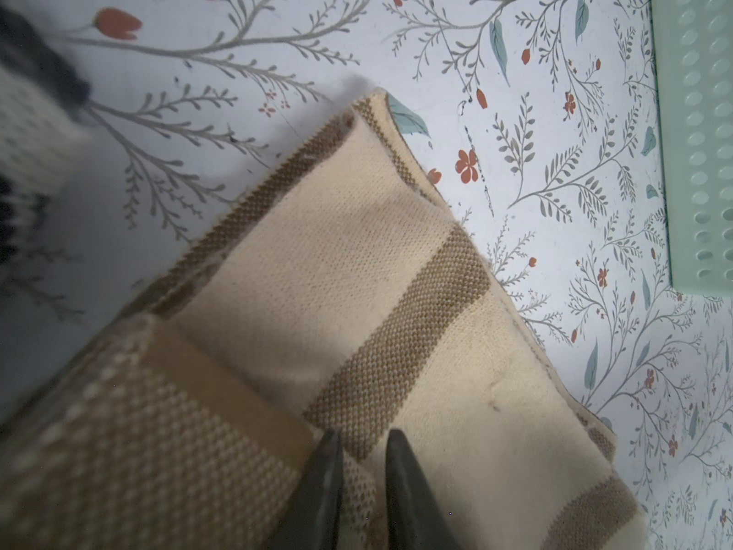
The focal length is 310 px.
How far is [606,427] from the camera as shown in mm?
198

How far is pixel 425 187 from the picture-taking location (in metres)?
0.133

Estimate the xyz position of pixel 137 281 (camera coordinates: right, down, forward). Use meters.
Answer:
(-0.068, 0.002, 0.093)

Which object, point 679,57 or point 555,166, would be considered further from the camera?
point 679,57

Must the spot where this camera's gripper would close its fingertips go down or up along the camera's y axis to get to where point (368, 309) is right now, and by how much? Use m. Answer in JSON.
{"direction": "up", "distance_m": 0.038}

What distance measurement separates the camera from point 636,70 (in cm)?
23.1

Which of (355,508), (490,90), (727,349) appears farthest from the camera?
(727,349)

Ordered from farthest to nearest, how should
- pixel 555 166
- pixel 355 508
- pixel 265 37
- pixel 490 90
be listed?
pixel 555 166 → pixel 490 90 → pixel 265 37 → pixel 355 508

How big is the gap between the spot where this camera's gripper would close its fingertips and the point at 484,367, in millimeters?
68

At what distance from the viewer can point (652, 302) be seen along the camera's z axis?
246 mm

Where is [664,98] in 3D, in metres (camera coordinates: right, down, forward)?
(0.246, -0.136, 0.246)

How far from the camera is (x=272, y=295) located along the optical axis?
9.6 centimetres

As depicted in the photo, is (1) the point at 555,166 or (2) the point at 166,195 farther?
(1) the point at 555,166

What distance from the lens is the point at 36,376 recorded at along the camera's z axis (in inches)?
3.27

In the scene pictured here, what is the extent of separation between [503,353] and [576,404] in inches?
3.76

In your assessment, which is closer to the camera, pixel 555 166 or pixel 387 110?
pixel 387 110

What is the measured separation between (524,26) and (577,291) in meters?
0.153

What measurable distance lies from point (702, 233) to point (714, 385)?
167mm

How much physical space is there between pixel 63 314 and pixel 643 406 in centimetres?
35.1

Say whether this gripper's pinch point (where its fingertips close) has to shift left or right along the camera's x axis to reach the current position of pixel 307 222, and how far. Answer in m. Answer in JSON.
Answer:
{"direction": "left", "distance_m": 0.022}

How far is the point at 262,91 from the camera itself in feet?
0.351

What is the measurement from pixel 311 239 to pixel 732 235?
1.086ft

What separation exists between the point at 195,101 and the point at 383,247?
0.076 meters

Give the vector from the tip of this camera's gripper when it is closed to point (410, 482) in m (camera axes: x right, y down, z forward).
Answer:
(0.008, -0.006, -0.026)

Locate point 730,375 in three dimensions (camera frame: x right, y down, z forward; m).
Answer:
(0.391, 0.100, 0.322)

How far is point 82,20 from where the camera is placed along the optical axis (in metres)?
0.084

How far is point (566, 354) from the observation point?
0.195 meters
